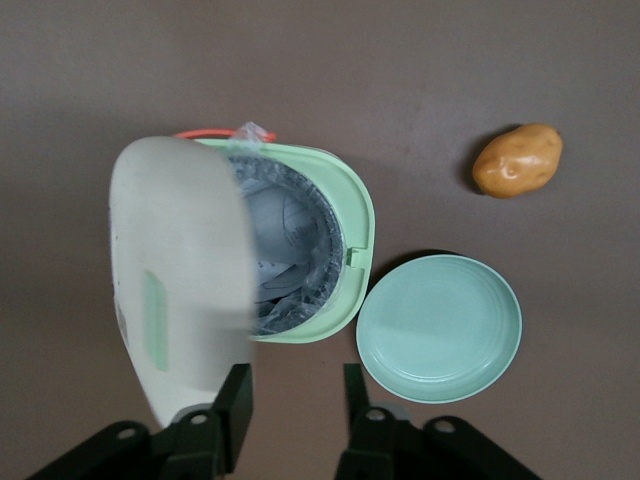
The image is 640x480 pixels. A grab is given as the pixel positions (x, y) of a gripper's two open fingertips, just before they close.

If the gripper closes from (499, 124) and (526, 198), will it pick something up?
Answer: Yes

